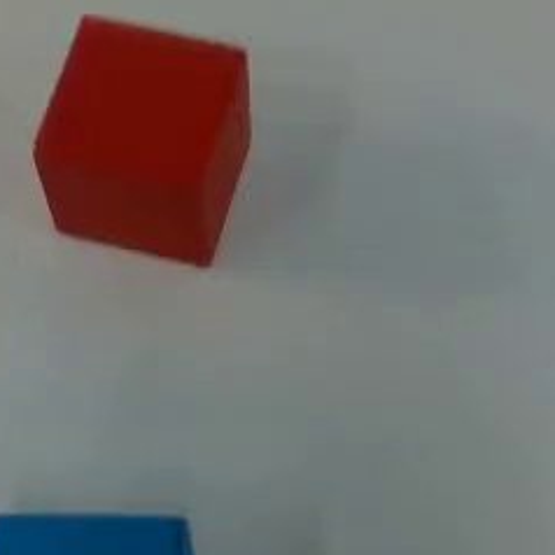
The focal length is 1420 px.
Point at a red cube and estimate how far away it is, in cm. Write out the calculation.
Location: (141, 145)
Edge pixels: (118, 243), (168, 34)
Span in pixels = sqrt((168 - 118)**2 + (243 - 34)**2) = 215 px
Real span ~ 6.1 cm
Depth = focal length * real span / span in pixels = 1420 * 6.1 / 215 = 40.3 cm
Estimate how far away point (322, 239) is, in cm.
42.7
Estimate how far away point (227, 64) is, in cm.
39.3
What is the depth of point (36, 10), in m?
0.463
